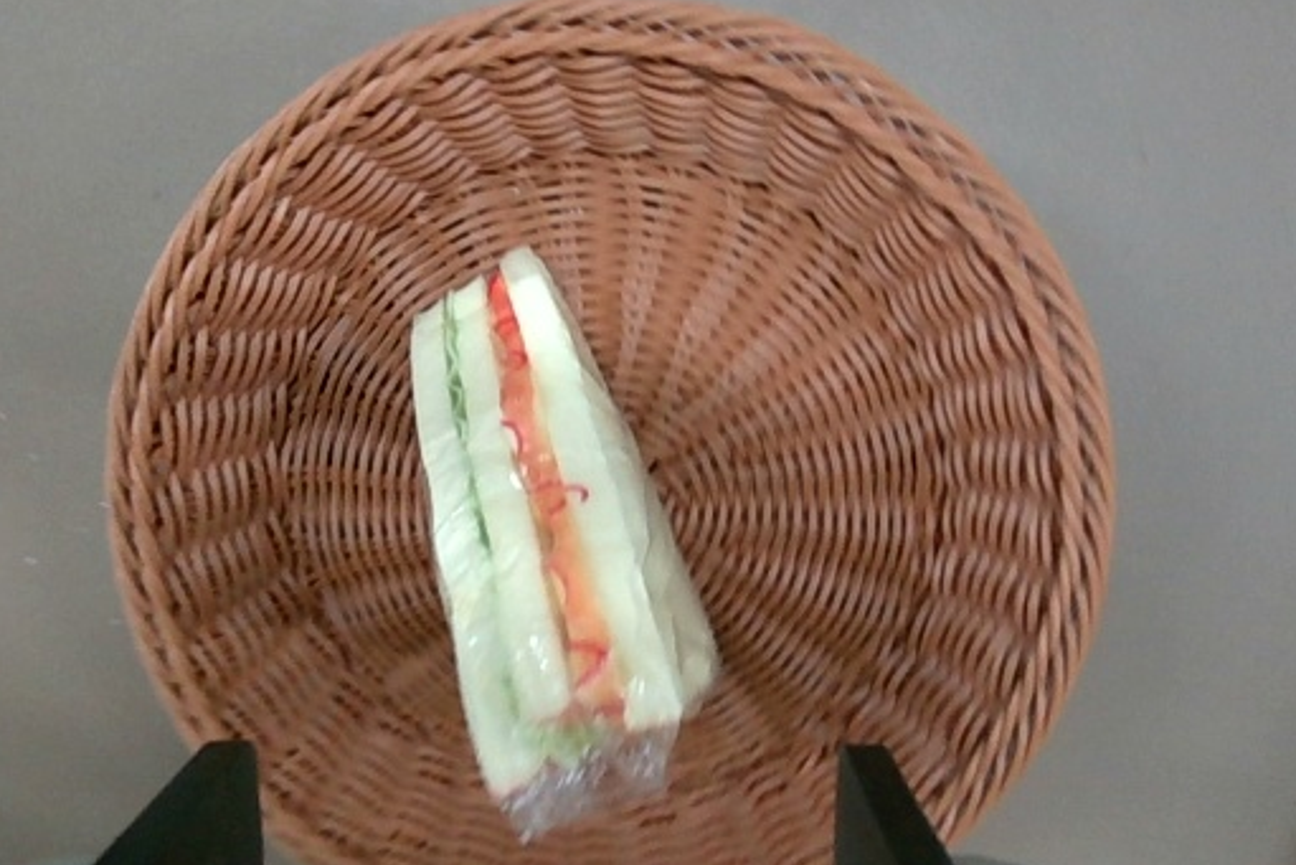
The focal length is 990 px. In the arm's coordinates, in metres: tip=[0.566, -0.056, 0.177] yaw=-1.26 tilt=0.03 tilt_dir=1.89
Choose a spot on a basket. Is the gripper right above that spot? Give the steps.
Basket: pixel (901, 331)
Where the gripper would land: (582, 627)
Gap right in the picture ≈ 0.095 m
Gap up in the picture ≈ 0.061 m
Picture right, in the arm's axes = (cos(yaw), sin(yaw)) = (cos(-1.26), sin(-1.26)) = (0.306, -0.952)
Picture up, in the arm's axes = (-sin(yaw), cos(yaw)) = (0.952, 0.306)
Move = gap right × picture right + gap up × picture up = 0.095 × (0.306, -0.952) + 0.061 × (0.952, 0.306) = (0.087, -0.072) m
New position = tip + move = (0.566, -0.056) + (0.087, -0.072) = (0.653, -0.128) m
Length of the move = √(0.087² + (-0.072)²) = 0.113 m
Lined up (within 0.02 m)? 0.113 ≥ 0.02, so no
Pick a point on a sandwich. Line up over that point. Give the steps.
Sandwich: pixel (554, 546)
Where the gripper would land: (582, 627)
Gap right in the picture ≈ -0.008 m
Gap up in the picture ≈ 0.015 m
Picture right, in the arm's axes = (cos(yaw), sin(yaw)) = (cos(-1.26), sin(-1.26)) = (0.306, -0.952)
Picture up, in the arm's axes = (-sin(yaw), cos(yaw)) = (0.952, 0.306)
Move = gap right × picture right + gap up × picture up = -0.008 × (0.306, -0.952) + 0.015 × (0.952, 0.306) = (0.012, 0.012) m
New position = tip + move = (0.566, -0.056) + (0.012, 0.012) = (0.578, -0.044) m
Length of the move = √(0.012² + 0.012²) = 0.017 m
Lined up before moving (within 0.02 m)? 0.017 < 0.02, so yes
